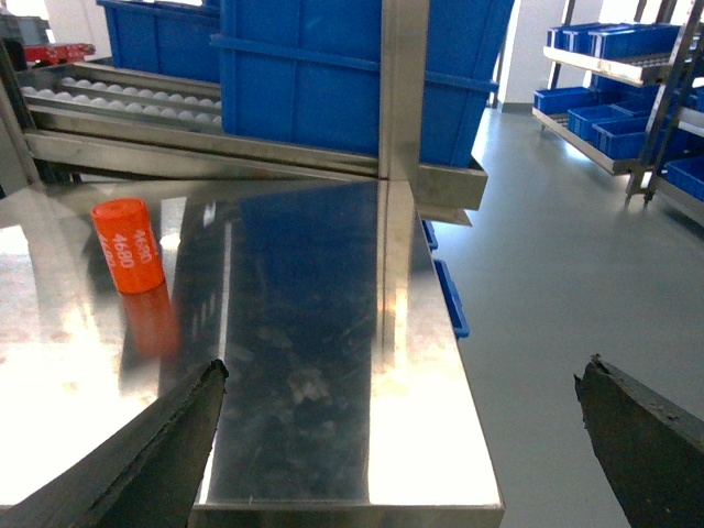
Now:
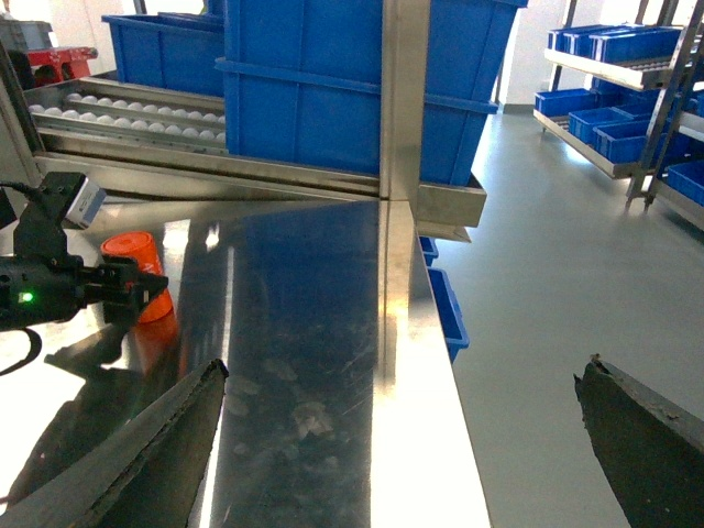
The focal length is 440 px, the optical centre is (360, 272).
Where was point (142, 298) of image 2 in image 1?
moved
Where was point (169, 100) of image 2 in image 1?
[165, 86]
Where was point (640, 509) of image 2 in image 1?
on the gripper
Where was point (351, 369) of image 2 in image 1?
[349, 337]
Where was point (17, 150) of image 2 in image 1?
[7, 128]
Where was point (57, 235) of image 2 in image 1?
moved
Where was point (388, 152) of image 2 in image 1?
[388, 129]
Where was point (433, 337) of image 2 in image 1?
[435, 307]
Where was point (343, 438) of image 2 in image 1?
[341, 403]
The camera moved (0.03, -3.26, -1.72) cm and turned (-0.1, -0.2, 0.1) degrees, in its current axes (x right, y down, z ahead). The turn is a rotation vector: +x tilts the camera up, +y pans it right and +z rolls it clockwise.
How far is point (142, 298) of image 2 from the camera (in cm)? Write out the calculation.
In image 1: it moved, so can't triangulate
Depth by eye ≈ 40.1 cm
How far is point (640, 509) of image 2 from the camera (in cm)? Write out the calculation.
In image 1: it moves with the camera, so can't triangulate
Depth by eye ≈ 8.0 cm
